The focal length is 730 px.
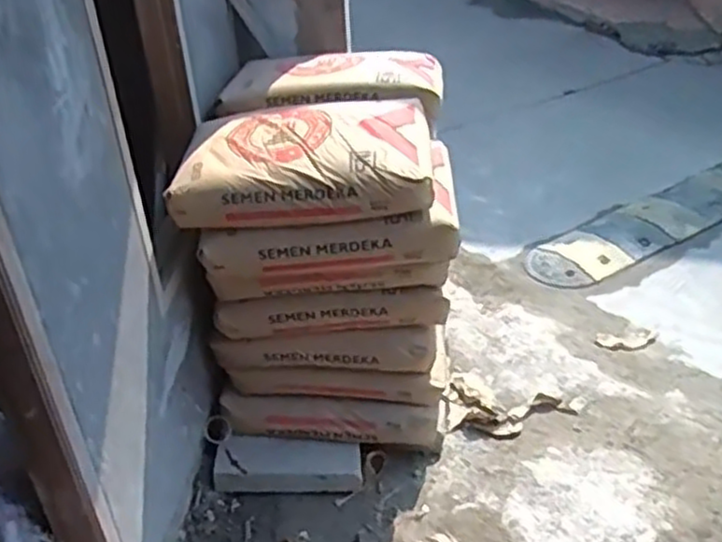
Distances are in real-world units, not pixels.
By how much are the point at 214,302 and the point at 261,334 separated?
0.156 metres

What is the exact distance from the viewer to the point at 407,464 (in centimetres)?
204.7

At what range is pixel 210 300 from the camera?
1.898m

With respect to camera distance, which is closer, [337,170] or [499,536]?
[337,170]

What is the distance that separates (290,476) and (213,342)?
0.415 m

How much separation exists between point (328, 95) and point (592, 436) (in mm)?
1254

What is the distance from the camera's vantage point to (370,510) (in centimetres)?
192.2

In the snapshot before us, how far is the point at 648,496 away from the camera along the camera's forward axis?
2.012 m

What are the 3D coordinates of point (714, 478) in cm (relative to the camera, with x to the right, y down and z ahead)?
(99.2, 58.5, 211.6)

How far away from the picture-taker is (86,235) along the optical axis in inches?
49.89

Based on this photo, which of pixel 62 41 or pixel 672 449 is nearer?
pixel 62 41

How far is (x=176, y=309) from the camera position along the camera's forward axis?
178.7 cm

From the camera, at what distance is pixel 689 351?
264.5cm

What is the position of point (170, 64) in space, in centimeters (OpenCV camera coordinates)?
(-49.5, -53.2, 184.9)

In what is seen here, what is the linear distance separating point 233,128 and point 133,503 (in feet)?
2.891

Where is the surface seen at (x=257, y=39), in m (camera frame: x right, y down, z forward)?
(-0.327, -0.722, 2.249)

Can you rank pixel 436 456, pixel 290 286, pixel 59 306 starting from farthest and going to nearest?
pixel 436 456 > pixel 290 286 > pixel 59 306

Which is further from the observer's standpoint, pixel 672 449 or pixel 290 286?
pixel 672 449

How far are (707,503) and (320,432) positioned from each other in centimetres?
106.2

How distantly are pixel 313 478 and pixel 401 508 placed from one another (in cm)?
24.5

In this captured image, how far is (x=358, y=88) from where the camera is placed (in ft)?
6.182

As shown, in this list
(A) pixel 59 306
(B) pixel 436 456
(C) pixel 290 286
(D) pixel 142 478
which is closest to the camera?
(A) pixel 59 306

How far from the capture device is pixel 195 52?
6.162 ft
